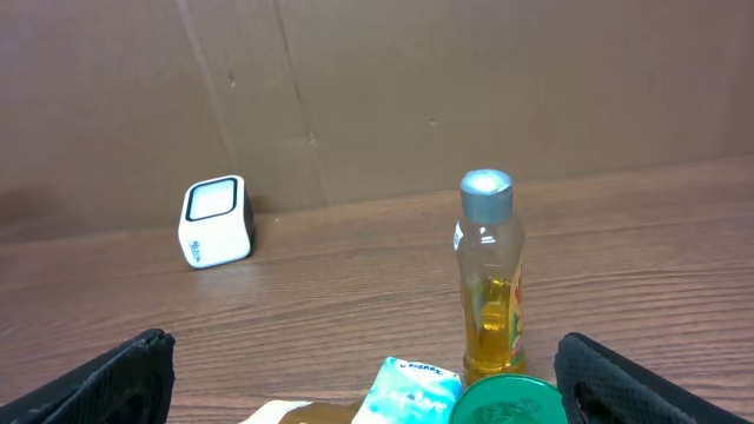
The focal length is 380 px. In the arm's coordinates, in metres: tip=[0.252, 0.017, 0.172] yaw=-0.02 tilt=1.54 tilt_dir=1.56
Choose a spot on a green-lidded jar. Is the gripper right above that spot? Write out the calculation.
Green-lidded jar: at (508, 399)
Going straight down, the gripper lands: below the image
Error right in the image ≈ 0.050 m
Error up in the image ≈ 0.059 m
Image right, in the arm's axes = (cos(yaw), sin(yaw)) = (cos(-0.02), sin(-0.02)) = (1.000, -0.020)
Image up, in the arm's axes = (-sin(yaw), cos(yaw)) = (0.020, 1.000)
Move = error right × image right + error up × image up = 0.050 × (1.000, -0.020) + 0.059 × (0.020, 1.000) = (0.051, 0.058) m
New position = tip + move = (0.252, 0.017) + (0.051, 0.058) = (0.303, 0.075) m
Distance to move = √(0.051² + 0.058²) = 0.077 m
Lined up (within 0.02 m)? 0.077 ≥ 0.02, so no
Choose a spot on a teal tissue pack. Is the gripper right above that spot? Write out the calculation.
Teal tissue pack: at (411, 392)
Going straight down, the gripper lands: below the image
Error right in the image ≈ 0.001 m
Error up in the image ≈ 0.085 m
Image right, in the arm's axes = (cos(yaw), sin(yaw)) = (cos(-0.02), sin(-0.02)) = (1.000, -0.020)
Image up, in the arm's axes = (-sin(yaw), cos(yaw)) = (0.020, 1.000)
Move = error right × image right + error up × image up = 0.001 × (1.000, -0.020) + 0.085 × (0.020, 1.000) = (0.003, 0.085) m
New position = tip + move = (0.252, 0.017) + (0.003, 0.085) = (0.255, 0.102) m
Distance to move = √(0.003² + 0.085²) = 0.085 m
Lined up (within 0.02 m)? 0.085 ≥ 0.02, so no
